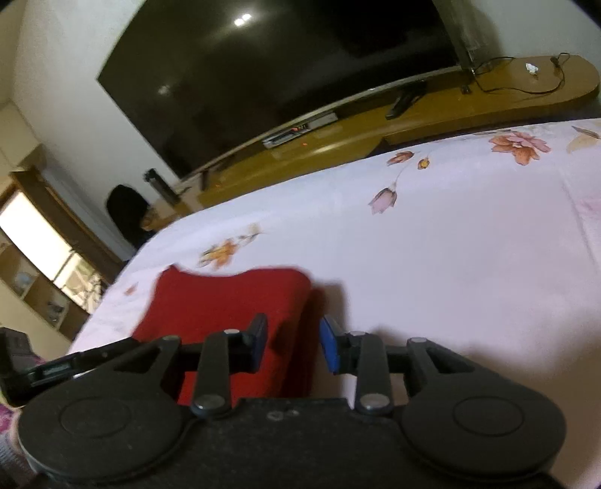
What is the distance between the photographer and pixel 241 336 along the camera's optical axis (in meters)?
0.103

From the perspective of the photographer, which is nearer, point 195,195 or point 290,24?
point 290,24

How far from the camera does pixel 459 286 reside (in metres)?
0.168

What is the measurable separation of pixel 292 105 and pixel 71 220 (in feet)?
10.418

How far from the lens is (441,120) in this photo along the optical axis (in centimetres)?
49.3

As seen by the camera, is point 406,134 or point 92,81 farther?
point 92,81

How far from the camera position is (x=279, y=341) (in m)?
0.165

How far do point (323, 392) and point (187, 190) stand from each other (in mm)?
1237

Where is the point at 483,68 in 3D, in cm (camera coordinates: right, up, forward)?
(57.2, 56.0, 53.8)

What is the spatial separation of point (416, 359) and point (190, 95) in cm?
105.1

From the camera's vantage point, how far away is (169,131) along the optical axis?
1.005 metres

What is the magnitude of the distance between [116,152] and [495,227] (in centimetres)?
221.4

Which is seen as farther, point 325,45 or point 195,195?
point 195,195

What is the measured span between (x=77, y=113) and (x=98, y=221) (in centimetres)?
162.0

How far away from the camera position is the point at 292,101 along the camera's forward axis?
76.1 cm

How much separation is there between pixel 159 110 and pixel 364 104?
2.573 ft

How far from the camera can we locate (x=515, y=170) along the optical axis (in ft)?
0.637

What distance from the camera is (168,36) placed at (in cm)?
64.7

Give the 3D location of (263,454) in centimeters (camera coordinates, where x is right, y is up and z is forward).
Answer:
(-0.5, -3.7, 4.2)

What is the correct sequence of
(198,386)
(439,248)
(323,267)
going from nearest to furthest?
(198,386)
(439,248)
(323,267)

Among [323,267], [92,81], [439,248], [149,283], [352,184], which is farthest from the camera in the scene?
[92,81]

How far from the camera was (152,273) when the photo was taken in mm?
475

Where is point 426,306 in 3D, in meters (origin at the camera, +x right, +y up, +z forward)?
(0.092, -0.034, 0.174)
